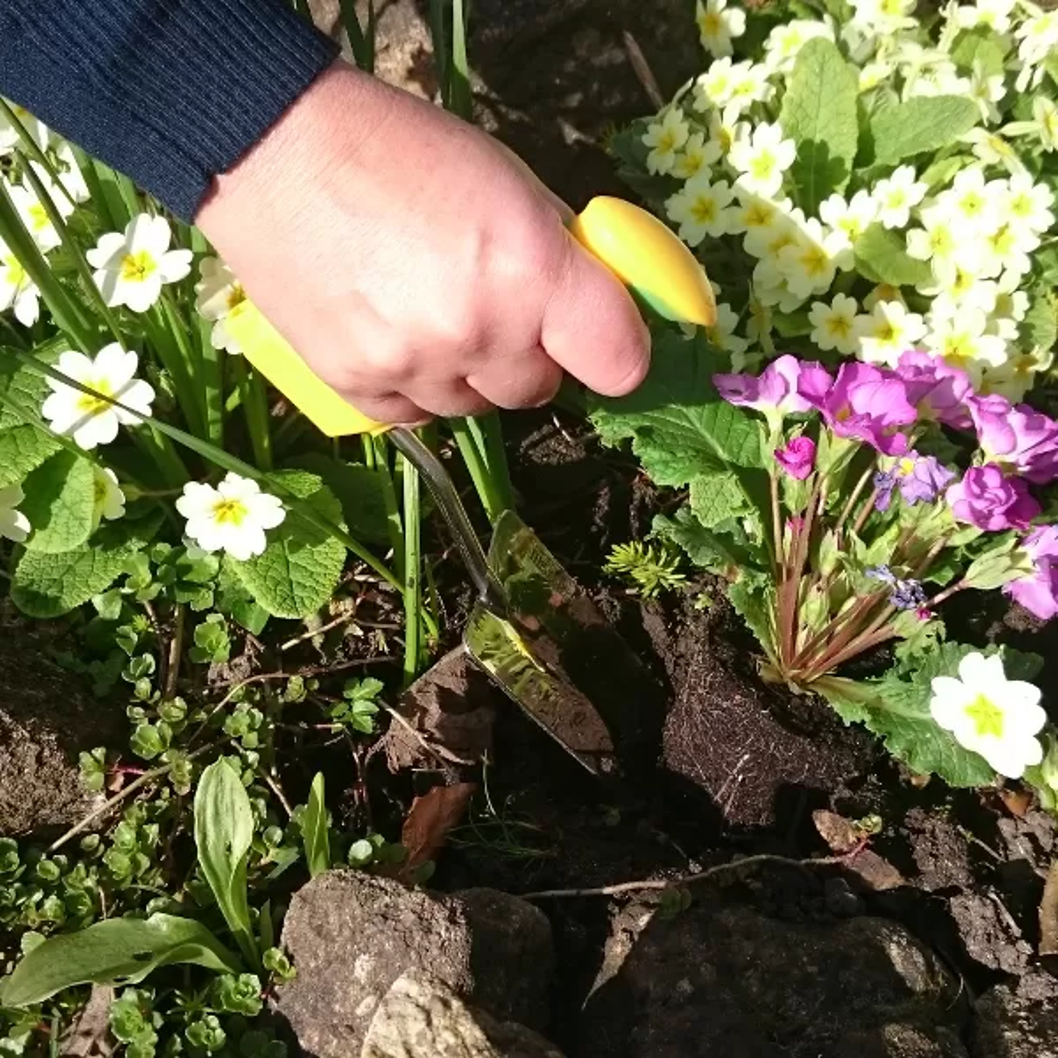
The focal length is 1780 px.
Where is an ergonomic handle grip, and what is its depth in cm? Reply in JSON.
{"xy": [591, 230], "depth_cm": 41.9}
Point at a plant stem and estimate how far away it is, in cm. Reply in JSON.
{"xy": [411, 572], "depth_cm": 55.1}
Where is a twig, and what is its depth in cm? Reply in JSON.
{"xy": [690, 879], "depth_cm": 53.1}
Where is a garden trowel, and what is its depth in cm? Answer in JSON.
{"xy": [517, 563], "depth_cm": 55.0}
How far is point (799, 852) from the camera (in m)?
0.561
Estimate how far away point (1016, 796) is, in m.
0.571
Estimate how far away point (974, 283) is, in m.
0.615
